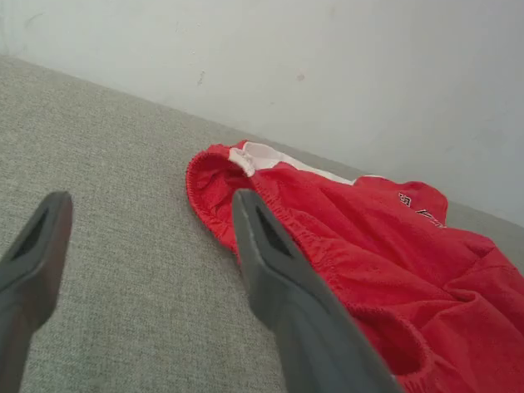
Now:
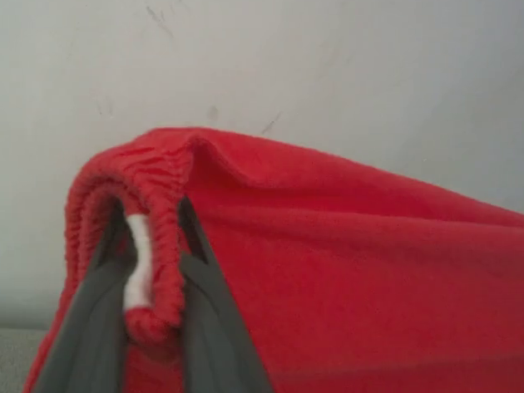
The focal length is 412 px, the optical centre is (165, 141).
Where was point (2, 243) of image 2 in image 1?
[128, 42]
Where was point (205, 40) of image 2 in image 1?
out of view
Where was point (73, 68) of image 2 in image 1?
out of view
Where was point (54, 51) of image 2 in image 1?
out of view
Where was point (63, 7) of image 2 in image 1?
out of view
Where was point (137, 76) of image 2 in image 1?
out of view
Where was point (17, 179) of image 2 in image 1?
out of view
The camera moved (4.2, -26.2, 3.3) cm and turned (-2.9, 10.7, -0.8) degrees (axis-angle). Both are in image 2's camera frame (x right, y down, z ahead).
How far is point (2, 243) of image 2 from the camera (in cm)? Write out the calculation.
Same point in image 1: (128, 42)
Lens distortion: small
Without the rotation = (128, 42) rotated by (2.9, -10.7, 0.8) degrees = (49, 15)
Disparity in y = 15 - 243 = -228 px
Pixels from centre = 15 - 141 = -126 px
Depth = (focal length * move down - pixels from centre * move ahead) / disparity = (412 * (-26.2) - (-126) * 3.3) / (-228) = (-10794.4 - (-415.8)) / (-228) = -10378.6 / (-228) = 45.5 cm
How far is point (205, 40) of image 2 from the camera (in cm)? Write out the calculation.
Same point in image 1: out of view, so can't triangulate
Estimated depth ≈ 34.9 cm
